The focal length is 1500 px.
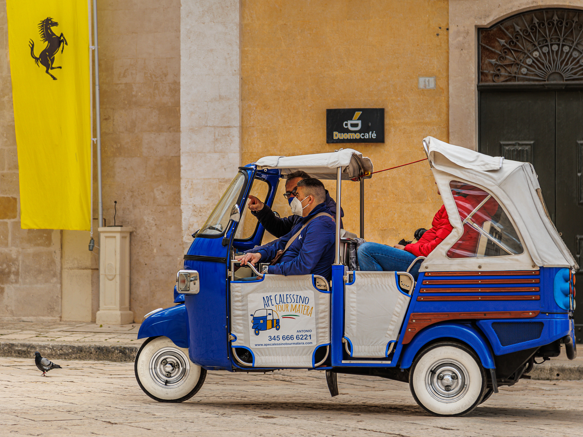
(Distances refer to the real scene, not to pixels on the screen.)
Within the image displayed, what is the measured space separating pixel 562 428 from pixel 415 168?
10273 millimetres

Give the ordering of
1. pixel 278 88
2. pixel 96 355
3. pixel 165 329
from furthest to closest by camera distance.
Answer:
pixel 278 88 > pixel 96 355 > pixel 165 329

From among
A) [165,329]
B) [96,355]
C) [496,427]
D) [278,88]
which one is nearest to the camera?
[496,427]

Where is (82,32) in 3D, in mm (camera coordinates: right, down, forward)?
(-3028, -2705, 21796)

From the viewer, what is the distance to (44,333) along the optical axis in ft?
65.6

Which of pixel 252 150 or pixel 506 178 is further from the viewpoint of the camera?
pixel 252 150

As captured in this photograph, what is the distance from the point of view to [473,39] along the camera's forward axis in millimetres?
19967

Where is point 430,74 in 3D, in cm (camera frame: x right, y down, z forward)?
(188, -194, 2026)

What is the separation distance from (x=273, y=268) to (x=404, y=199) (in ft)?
30.3

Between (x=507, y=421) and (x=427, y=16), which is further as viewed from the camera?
(x=427, y=16)

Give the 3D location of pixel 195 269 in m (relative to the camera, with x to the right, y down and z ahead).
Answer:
(-0.75, 0.40, 11.68)

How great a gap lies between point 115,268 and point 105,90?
279 centimetres

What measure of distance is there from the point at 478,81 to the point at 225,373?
6.41 meters

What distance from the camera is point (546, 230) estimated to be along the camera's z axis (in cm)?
1078

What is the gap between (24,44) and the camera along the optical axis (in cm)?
2195

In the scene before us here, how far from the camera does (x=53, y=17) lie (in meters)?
21.8

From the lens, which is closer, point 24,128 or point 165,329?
point 165,329

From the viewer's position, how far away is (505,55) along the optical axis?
20.2 metres

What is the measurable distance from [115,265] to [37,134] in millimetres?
2293

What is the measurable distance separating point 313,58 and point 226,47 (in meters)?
1.26

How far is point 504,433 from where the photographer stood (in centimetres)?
972

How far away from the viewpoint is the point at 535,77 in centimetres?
1997

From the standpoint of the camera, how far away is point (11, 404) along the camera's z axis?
11917 millimetres
